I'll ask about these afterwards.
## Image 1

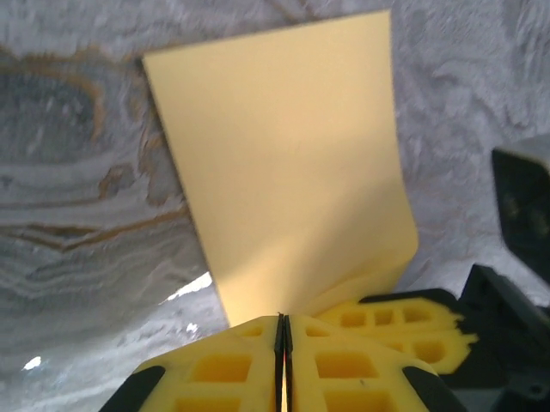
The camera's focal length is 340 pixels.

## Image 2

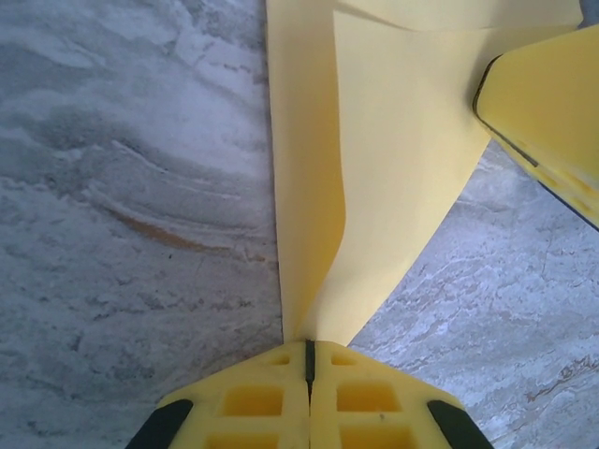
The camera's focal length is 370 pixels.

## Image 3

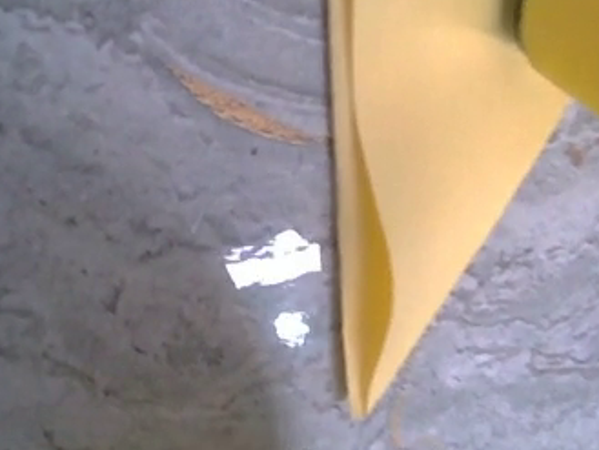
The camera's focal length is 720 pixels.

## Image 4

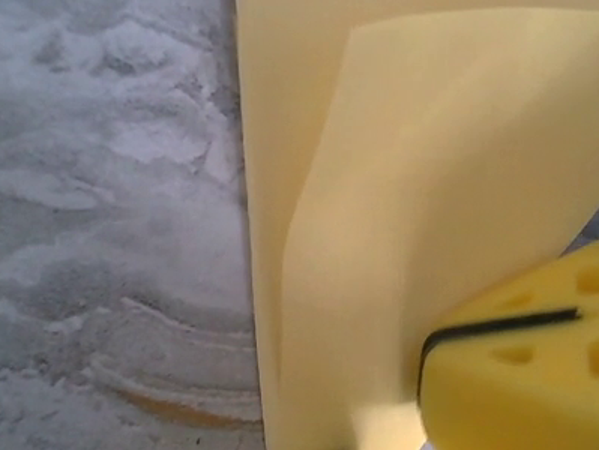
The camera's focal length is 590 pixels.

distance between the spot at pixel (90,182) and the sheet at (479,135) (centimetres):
5.1
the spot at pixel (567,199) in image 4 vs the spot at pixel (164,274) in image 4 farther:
spot at pixel (567,199) in image 4
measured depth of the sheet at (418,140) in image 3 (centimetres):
9.2
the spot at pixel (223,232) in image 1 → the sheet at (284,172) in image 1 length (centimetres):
2.9
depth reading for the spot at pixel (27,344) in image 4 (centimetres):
6.6
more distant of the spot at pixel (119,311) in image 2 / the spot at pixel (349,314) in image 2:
spot at pixel (349,314) in image 2
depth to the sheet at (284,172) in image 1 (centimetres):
11.5
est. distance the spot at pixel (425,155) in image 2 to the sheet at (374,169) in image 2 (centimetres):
1.6
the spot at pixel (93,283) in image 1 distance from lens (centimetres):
8.8
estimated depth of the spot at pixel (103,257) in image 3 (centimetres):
7.7
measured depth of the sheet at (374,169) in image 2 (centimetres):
8.4
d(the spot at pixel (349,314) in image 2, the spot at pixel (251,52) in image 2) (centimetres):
6.6
